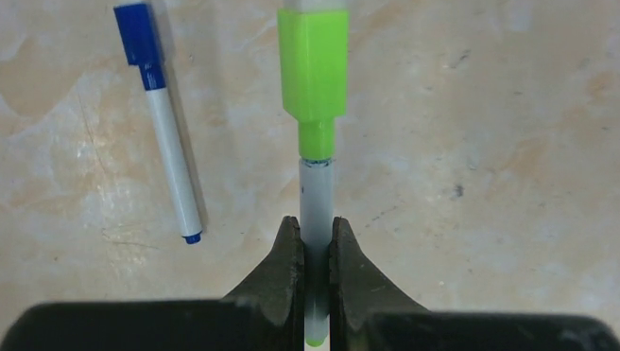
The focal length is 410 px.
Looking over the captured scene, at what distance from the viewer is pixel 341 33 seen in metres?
0.084

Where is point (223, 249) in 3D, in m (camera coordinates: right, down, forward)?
(-0.042, 0.036, 0.201)

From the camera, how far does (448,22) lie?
0.182m

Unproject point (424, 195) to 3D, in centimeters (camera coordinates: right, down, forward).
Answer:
(5.7, 1.0, 20.2)

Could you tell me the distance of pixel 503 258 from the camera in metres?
0.216

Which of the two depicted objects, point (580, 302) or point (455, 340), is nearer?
point (455, 340)

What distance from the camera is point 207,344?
0.118ft

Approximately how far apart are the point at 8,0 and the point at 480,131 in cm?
21.2

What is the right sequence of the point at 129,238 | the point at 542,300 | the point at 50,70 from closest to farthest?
the point at 50,70, the point at 129,238, the point at 542,300

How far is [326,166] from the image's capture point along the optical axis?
0.335 ft

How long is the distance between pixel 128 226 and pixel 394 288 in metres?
0.149

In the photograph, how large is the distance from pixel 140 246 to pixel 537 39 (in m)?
0.211

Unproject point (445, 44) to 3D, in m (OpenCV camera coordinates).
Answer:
(0.062, -0.059, 0.184)

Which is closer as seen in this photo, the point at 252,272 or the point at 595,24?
the point at 252,272

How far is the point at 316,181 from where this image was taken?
0.103m

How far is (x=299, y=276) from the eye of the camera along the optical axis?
9.7cm

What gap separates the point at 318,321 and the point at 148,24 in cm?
12.9

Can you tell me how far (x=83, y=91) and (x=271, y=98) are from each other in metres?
0.080

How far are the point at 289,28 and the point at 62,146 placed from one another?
14.5 cm

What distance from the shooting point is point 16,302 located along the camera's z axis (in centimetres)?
19.9

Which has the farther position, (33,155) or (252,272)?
(33,155)

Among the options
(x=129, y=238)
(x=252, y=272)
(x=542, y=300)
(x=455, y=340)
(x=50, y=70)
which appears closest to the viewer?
(x=455, y=340)

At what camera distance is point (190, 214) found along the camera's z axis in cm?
18.7
